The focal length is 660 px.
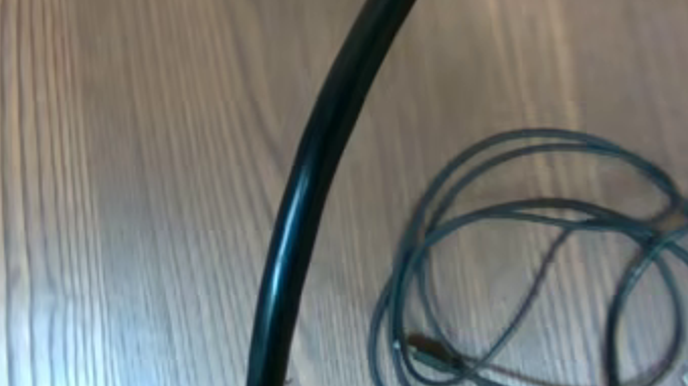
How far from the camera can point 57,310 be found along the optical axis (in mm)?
387

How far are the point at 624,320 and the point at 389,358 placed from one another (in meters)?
0.121

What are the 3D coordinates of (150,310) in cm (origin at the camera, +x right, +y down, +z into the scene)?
(-11.6, 7.0, 38.1)

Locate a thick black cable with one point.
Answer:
(322, 148)

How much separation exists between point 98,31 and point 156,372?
0.216 m

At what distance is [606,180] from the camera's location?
0.361m

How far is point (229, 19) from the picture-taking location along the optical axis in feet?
1.291

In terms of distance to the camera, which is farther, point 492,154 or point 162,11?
point 162,11

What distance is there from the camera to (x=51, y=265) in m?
0.391

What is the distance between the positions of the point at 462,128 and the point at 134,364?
0.767 ft

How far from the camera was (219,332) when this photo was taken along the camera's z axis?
375 mm

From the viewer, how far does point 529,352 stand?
356 millimetres

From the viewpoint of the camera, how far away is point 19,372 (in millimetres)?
386

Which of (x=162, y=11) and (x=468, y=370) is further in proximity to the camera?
(x=162, y=11)

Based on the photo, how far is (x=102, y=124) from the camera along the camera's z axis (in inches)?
15.61

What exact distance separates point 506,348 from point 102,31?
0.305m

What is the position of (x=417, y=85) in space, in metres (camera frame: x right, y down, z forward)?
(0.040, -0.060, 0.377)
